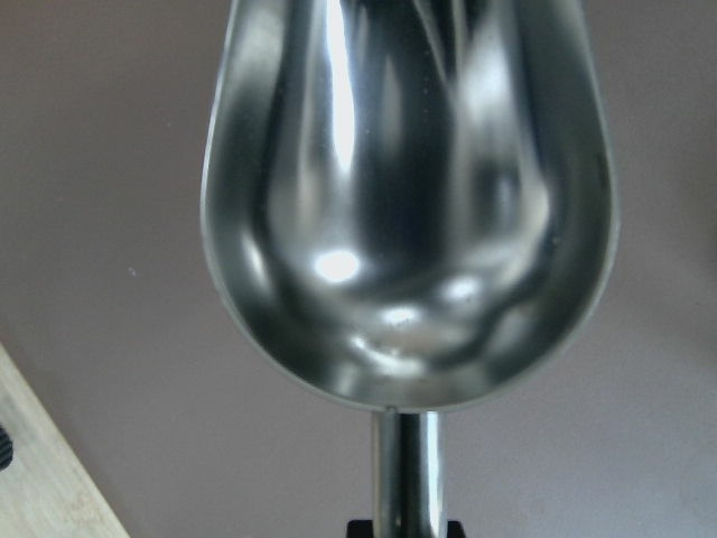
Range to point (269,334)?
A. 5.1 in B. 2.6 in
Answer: A
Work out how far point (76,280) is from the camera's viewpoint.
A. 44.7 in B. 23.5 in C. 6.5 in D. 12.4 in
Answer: D
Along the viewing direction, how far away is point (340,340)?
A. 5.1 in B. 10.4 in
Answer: A
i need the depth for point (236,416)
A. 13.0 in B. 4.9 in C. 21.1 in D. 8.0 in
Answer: A
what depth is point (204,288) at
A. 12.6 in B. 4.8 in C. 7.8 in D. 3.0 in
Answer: A
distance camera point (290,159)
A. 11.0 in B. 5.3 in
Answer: B
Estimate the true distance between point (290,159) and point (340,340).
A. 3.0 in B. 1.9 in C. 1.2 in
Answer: B
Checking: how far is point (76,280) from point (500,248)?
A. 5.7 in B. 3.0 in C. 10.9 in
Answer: C
